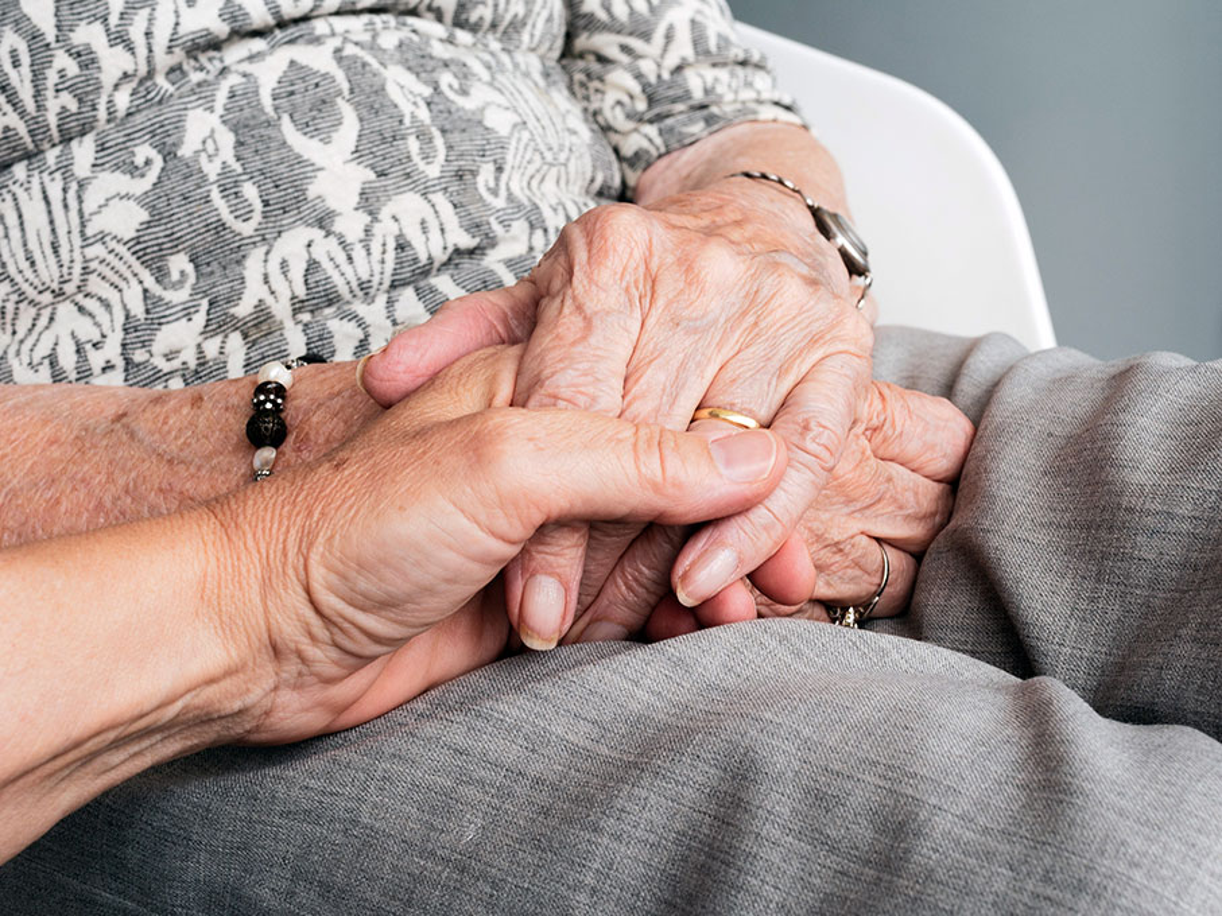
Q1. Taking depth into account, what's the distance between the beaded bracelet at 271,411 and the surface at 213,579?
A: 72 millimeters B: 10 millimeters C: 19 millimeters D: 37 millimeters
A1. A: 72 millimeters

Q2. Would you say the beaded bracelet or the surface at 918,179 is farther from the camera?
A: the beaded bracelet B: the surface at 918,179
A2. B: the surface at 918,179

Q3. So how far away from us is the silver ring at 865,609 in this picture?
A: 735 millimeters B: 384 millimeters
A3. B: 384 millimeters

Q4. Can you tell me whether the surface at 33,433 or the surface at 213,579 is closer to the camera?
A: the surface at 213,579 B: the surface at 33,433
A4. A: the surface at 213,579

